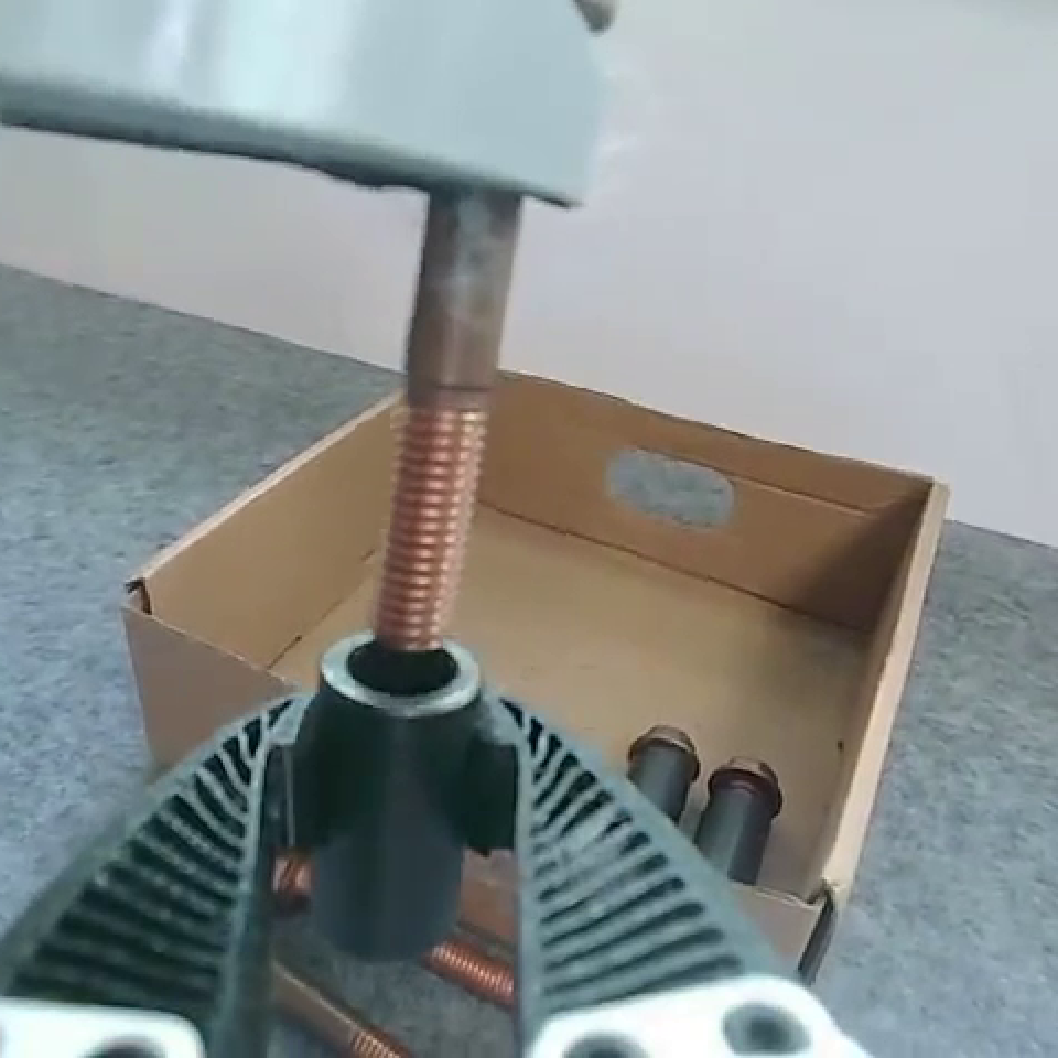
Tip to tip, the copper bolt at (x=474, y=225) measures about 5 cm.
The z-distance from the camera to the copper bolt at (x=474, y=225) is 10 cm.
